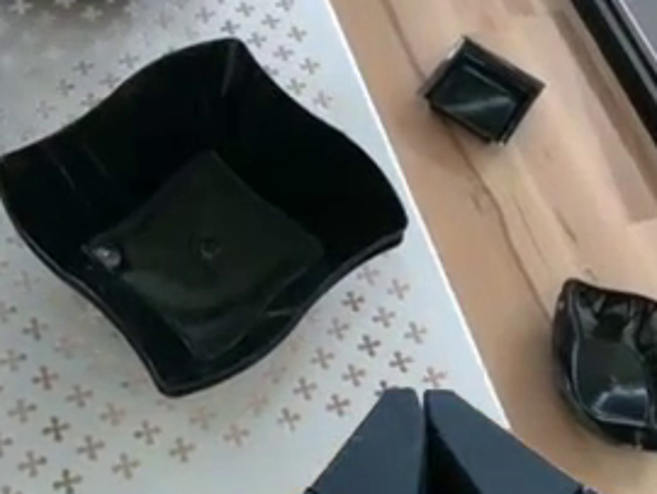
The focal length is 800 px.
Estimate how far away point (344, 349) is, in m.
0.251
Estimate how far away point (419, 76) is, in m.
0.509
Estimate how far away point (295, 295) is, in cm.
23.1
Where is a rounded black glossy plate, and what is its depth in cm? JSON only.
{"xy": [624, 349], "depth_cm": 42.1}
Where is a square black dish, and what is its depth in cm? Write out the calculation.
Location: (203, 205)
Opposite edges: (87, 295), (304, 112)
Size in pixels = √((304 - 87)² + (295 - 112)²) = 284 px
Actual size ≈ 8.5 cm
Depth = focal length · actual size / size in pixels = 800 · 8.5 / 284 = 23.9 cm
